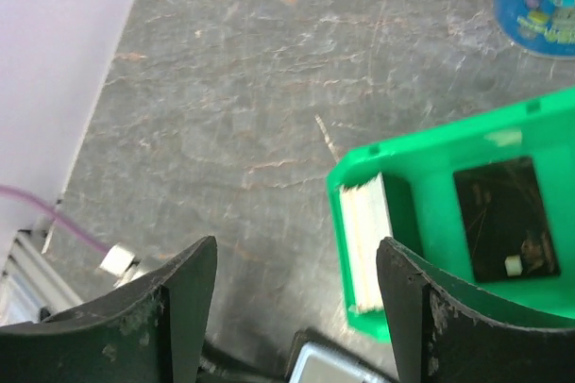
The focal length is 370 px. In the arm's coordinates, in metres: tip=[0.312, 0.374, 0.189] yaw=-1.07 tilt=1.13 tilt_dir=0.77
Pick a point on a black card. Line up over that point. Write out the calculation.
Black card: pixel (508, 238)
Where the gripper would land: (398, 254)
Offset right in the image ≈ 0.078 m
Offset up in the image ≈ 0.010 m
Image right, in the arm's axes = (cos(yaw), sin(yaw)) = (cos(-1.07), sin(-1.07)) = (0.480, -0.877)
Image up, in the arm's axes = (-sin(yaw), cos(yaw)) = (0.877, 0.480)
Move = offset right · image right + offset up · image up = 0.078 · (0.480, -0.877) + 0.010 · (0.877, 0.480) = (0.046, -0.064) m
Goal = tip + move = (0.312, 0.374) + (0.046, -0.064) = (0.358, 0.310) m
Distance to move = √(0.046² + (-0.064)²) = 0.079 m
Lined up before moving (within 0.02 m)? 0.079 ≥ 0.02, so no
